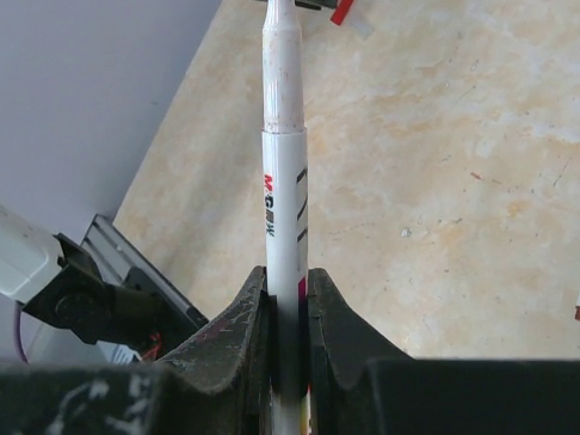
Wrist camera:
| closer to camera (the point at <535, 196> vs the point at <102, 80>) | The point at <535, 196> |
| closer to camera (the point at <335, 189> vs the point at <452, 269>) | The point at <452, 269> |
| closer to camera (the point at <438, 29> vs the point at <123, 207>) | The point at <438, 29> |
| the point at <335, 189> / the point at <419, 1> distance | 7.7 in |
| camera range to the point at <419, 1> | 17.1 in |
